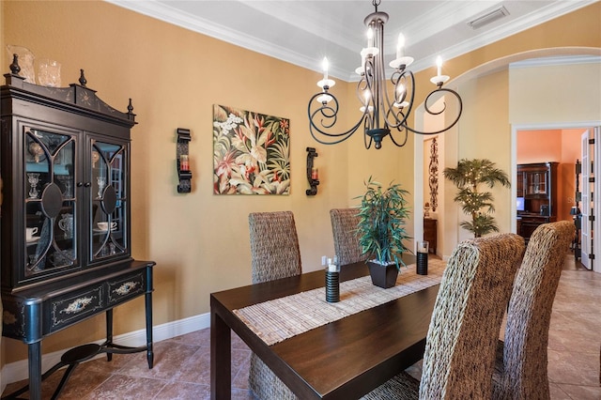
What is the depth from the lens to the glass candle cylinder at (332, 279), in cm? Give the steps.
Edge pixels: (334, 257), (334, 303)
Actual size parallel to the image plane ≈ 23.4 cm
Size in pixels = 303 − 257 = 46 px
Focal length ≈ 260 px
Depth = focal length × actual size ÷ size in pixels = 260 × 23.4 ÷ 46 = 132.3 cm
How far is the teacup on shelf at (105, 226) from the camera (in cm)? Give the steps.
Edge pixels: (97, 226), (116, 226)
Actual size parallel to the image plane ≈ 13.5 cm
Size in pixels = 116 − 97 = 19 px
Depth = focal length × actual size ÷ size in pixels = 260 × 13.5 ÷ 19 = 184.7 cm
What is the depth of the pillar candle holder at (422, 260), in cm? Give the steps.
Edge pixels: (422, 241), (422, 275)
Actual size parallel to the image plane ≈ 24.2 cm
Size in pixels = 275 − 241 = 34 px
Depth = focal length × actual size ÷ size in pixels = 260 × 24.2 ÷ 34 = 185.1 cm
